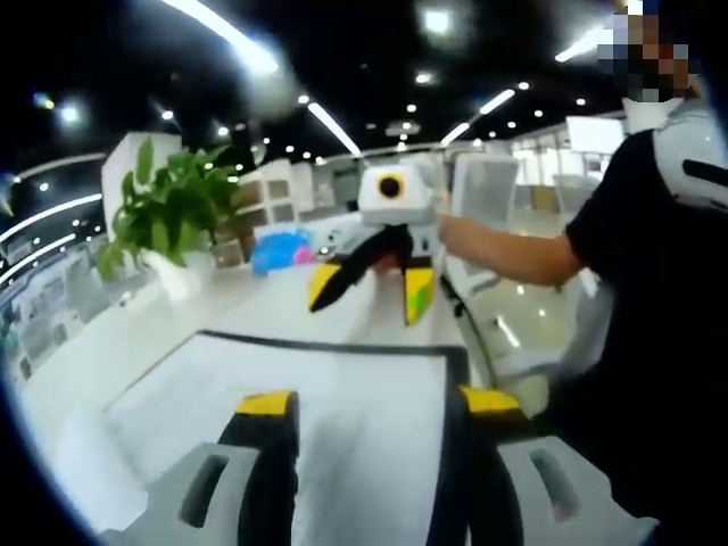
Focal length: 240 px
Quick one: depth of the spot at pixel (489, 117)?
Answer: 3725 mm
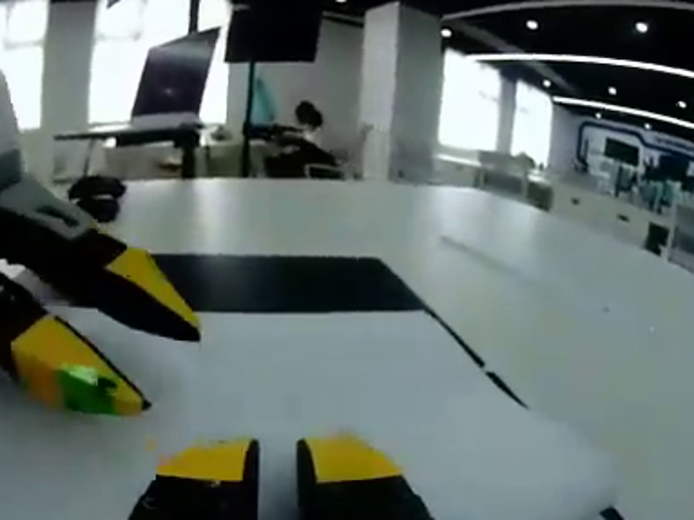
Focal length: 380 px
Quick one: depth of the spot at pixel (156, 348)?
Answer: 183 mm
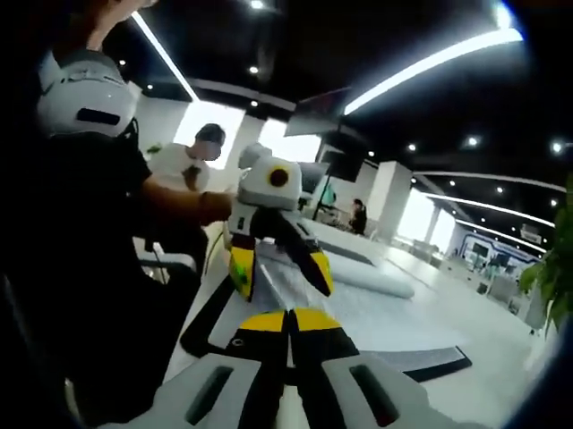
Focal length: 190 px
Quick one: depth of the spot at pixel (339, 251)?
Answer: 533 mm
